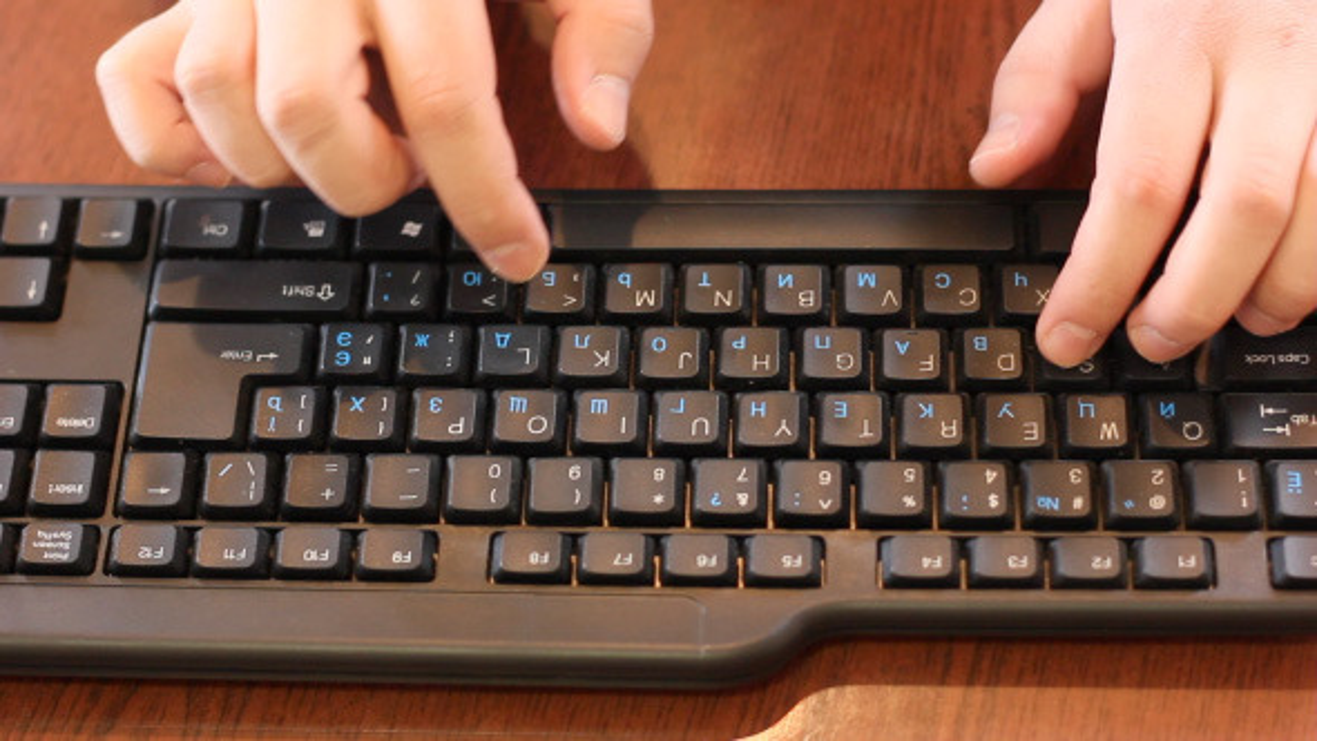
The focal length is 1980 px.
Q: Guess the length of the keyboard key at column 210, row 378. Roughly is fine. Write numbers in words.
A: two inches
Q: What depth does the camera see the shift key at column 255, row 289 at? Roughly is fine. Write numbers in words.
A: nineteen inches
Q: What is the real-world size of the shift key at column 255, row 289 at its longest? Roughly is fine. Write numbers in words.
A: two inches
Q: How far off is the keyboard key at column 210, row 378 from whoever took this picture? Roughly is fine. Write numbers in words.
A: nineteen inches
